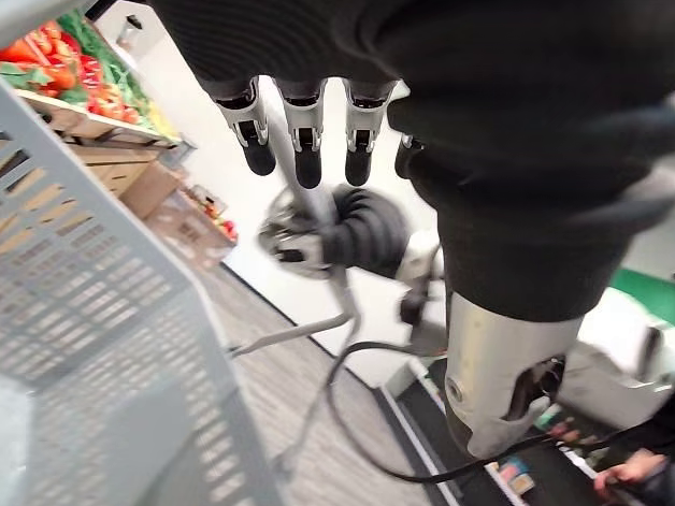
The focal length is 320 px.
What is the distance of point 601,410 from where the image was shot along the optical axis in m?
0.150

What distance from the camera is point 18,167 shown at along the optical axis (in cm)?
23.1

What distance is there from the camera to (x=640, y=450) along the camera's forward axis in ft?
0.511

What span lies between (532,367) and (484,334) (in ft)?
0.063

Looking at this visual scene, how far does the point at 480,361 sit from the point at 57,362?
0.349 metres

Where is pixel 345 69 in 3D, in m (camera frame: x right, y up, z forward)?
(0.002, 0.039, 0.070)

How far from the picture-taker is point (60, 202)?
10.10 inches

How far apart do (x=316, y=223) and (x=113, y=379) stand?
223mm

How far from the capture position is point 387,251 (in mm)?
197

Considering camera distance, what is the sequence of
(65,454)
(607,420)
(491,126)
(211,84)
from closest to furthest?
1. (491,126)
2. (211,84)
3. (607,420)
4. (65,454)

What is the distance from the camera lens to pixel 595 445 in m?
0.163

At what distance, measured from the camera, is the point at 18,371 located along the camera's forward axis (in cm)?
27.1

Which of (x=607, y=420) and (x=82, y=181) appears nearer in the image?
(x=607, y=420)

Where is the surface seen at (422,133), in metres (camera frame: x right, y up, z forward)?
(0.016, 0.022, 0.062)

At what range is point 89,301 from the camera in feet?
0.939

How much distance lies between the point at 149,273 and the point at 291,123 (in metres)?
0.227

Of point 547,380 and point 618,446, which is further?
point 618,446

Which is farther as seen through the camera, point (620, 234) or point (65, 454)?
point (65, 454)

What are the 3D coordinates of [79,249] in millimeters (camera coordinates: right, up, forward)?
(-210, 2, 270)

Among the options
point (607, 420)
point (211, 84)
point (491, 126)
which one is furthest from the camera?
point (607, 420)

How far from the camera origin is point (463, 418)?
119 millimetres

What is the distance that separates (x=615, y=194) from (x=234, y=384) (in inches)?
9.01

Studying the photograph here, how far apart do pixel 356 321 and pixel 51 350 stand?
0.265m
